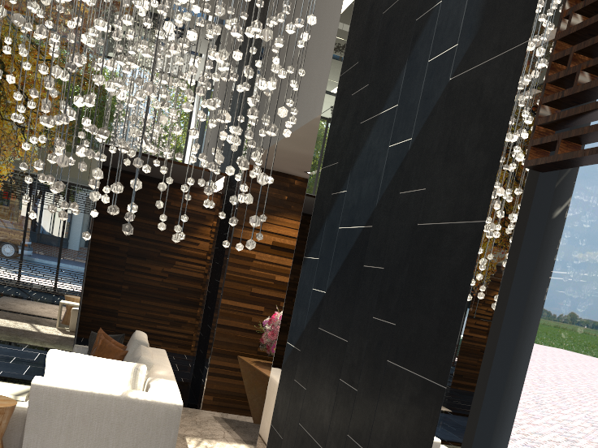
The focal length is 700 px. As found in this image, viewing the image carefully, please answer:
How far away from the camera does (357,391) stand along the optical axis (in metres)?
3.08

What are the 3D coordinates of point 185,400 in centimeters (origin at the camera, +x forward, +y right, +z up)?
(825, -137, -209)

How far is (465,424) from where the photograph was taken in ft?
6.84

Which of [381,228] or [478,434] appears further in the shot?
[381,228]

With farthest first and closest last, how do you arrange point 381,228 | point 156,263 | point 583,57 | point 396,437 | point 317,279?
1. point 156,263
2. point 317,279
3. point 381,228
4. point 396,437
5. point 583,57

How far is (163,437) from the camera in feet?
16.0

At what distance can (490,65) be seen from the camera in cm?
258

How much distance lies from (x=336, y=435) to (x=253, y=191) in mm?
5059

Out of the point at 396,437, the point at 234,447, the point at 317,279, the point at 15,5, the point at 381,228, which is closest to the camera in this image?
the point at 396,437

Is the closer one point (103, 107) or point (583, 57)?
point (583, 57)

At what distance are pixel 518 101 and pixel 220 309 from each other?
5987 mm

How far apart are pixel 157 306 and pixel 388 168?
9.22 meters

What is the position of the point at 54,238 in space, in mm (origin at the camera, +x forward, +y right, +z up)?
(8864, -2974, -196)

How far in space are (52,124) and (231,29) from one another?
814 mm

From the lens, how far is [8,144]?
7918mm

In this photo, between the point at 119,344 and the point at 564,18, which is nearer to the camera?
the point at 564,18

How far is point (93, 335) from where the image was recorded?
7.17 meters

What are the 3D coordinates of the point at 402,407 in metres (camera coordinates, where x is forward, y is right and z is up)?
(2.57, 0.39, -0.68)

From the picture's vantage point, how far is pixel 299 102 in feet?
18.8

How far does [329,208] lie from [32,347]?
5952 millimetres

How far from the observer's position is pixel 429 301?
257 cm

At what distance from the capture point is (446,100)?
288cm

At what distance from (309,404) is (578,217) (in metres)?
2.25
